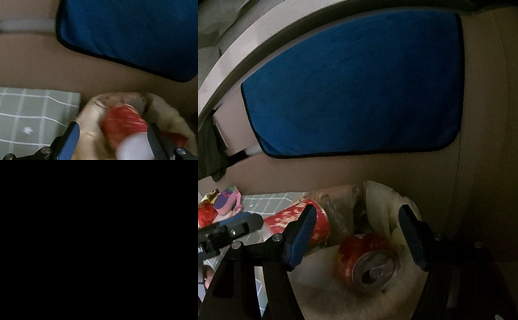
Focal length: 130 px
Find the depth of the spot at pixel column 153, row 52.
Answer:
about 23.6 cm
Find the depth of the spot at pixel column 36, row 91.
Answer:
about 24.5 cm
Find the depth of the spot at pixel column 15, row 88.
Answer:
about 23.8 cm
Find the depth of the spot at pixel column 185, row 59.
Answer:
about 25.8 cm
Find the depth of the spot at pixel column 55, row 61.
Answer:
about 22.5 cm
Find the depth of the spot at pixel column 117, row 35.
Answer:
about 20.6 cm
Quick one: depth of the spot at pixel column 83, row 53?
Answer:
about 22.1 cm
